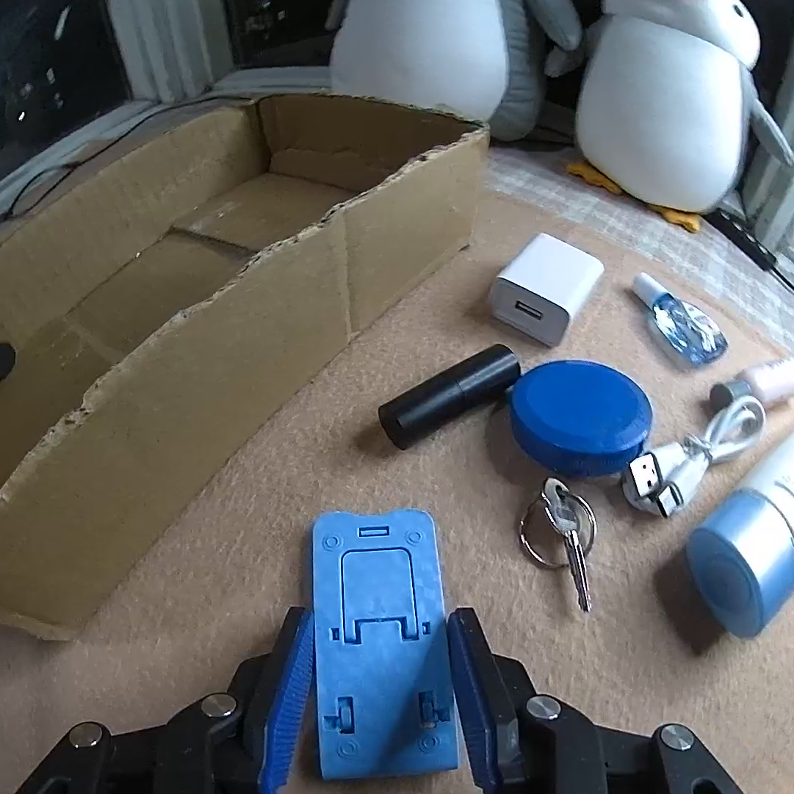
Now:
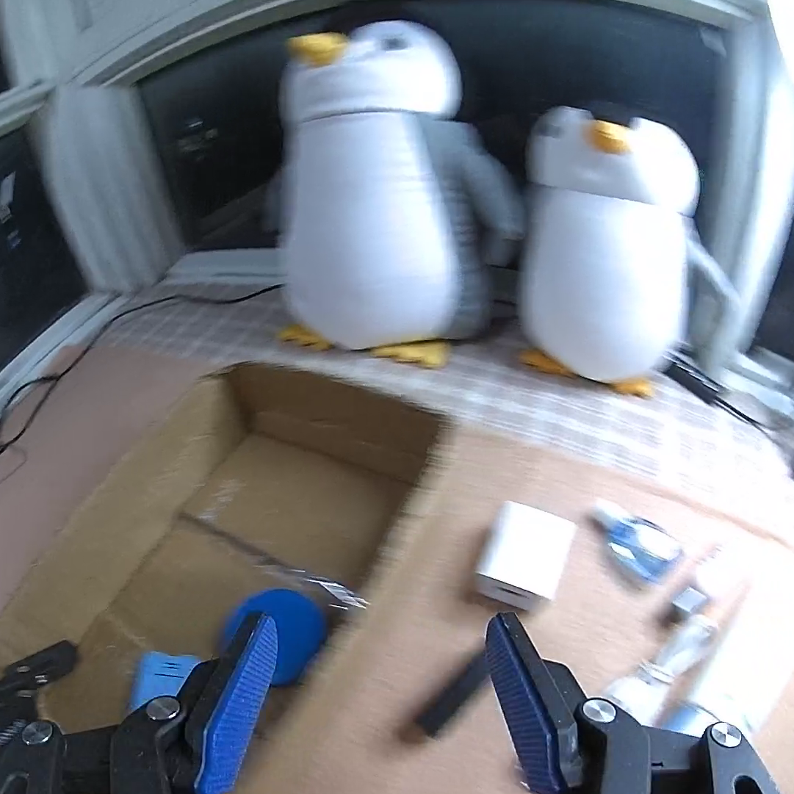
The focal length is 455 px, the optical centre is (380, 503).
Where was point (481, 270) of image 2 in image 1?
[532, 75]
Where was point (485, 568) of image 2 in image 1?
[502, 274]
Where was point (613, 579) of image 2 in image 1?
[652, 351]
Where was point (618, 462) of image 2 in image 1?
[660, 261]
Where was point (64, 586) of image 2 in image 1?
[24, 277]
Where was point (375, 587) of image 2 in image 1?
[364, 200]
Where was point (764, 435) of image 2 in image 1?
out of view
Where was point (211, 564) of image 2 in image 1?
[188, 265]
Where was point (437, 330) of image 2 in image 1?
[481, 121]
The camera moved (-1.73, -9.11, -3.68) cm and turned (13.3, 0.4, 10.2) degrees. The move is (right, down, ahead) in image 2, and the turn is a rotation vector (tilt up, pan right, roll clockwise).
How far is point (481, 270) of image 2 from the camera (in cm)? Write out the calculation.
Match in image 1: (532, 75)
Lens distortion: too large to triangulate
Depth ≈ 30.7 cm
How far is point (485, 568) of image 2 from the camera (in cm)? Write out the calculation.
Match in image 1: (502, 274)
Lens distortion: too large to triangulate
Depth ≈ 21.4 cm
